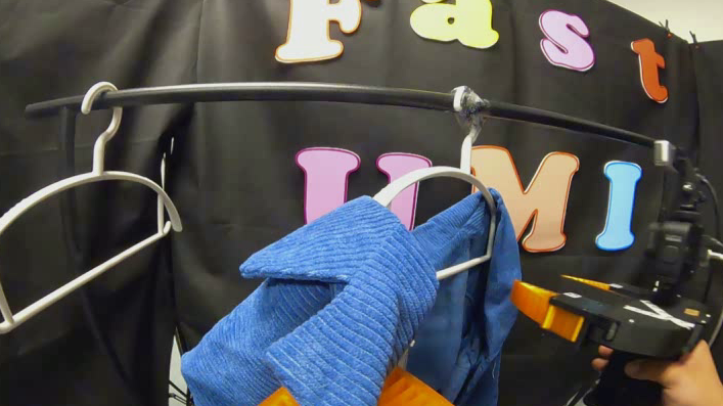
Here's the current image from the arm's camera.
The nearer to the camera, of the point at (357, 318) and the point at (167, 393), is the point at (357, 318).
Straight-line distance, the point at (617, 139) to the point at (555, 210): 0.444 m.
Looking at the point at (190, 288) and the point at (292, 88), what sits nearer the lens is the point at (292, 88).
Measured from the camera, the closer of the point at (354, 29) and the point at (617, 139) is the point at (617, 139).
